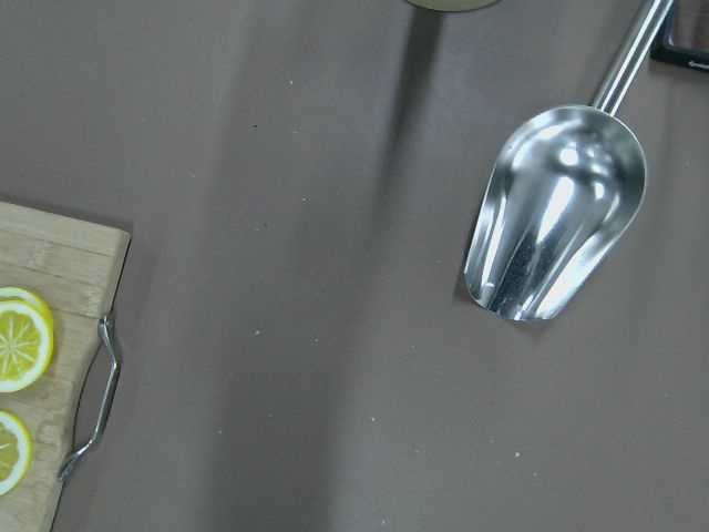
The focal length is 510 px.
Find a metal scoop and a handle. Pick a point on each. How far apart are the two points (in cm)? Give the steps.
Metal scoop: at (562, 200), depth ≈ 35.4 cm
Handle: at (632, 44), depth ≈ 34.8 cm
Offset in the image plane ≈ 11.5 cm
Depth offset = 35.4 - 34.8 = 0.6 cm
Distance = sqrt(offset in the image plane^2 + depth offset^2) = sqrt(11.5^2 + 0.6^2) = 11.5 cm
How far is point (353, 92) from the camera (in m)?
0.39
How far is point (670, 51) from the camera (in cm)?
38.1
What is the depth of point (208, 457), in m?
0.36
